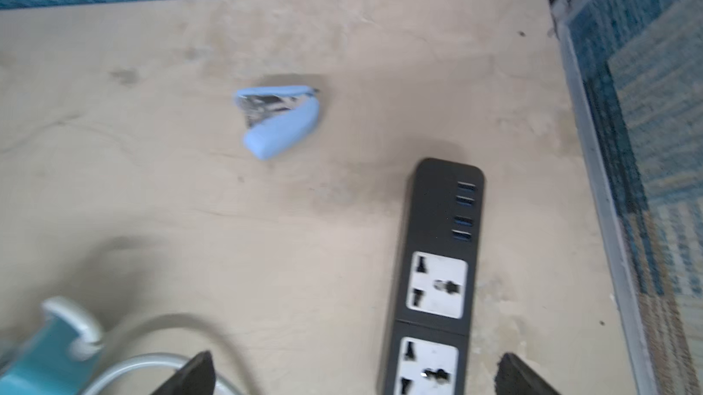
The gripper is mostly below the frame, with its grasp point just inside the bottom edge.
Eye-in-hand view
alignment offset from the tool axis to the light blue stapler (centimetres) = left 5.9 / up 4.8
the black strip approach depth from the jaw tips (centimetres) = 8.3
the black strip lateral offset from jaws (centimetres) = right 5.0
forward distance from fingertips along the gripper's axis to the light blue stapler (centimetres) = 15.4
